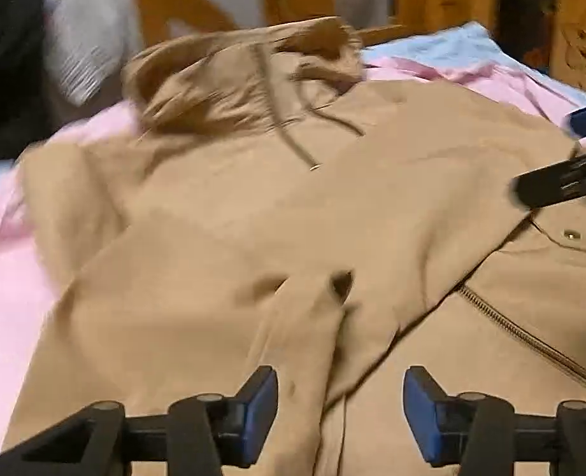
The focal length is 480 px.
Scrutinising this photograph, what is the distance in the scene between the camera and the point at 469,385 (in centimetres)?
25.7

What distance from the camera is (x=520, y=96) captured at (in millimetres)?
587

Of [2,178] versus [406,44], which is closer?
[2,178]

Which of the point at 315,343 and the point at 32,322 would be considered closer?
the point at 315,343

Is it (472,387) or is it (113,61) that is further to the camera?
(113,61)

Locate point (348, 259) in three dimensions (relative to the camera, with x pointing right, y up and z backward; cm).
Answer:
(4.2, -1.6, -36.0)

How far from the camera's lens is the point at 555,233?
354 mm

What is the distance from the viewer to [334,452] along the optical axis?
230mm

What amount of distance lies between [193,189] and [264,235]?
0.333ft

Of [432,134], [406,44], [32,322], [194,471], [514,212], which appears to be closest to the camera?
[194,471]

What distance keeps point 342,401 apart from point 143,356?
11.9 centimetres

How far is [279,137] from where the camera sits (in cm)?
51.7

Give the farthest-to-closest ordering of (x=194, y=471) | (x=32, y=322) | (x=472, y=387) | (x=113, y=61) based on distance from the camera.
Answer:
(x=113, y=61)
(x=32, y=322)
(x=472, y=387)
(x=194, y=471)

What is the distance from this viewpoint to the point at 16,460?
0.218ft

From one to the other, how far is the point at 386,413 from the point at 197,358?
0.112m

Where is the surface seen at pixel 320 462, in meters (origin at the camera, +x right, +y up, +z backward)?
(0.012, -0.114, -0.225)

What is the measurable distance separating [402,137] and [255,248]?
9.04 inches

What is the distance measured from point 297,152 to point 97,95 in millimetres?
690

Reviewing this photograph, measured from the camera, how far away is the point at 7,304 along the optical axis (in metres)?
0.318

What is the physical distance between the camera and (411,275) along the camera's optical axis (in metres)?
0.339

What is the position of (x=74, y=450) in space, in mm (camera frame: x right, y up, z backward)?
(-46, -43, -84)

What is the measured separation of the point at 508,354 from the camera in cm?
26.8

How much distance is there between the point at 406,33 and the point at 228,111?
1.578 feet
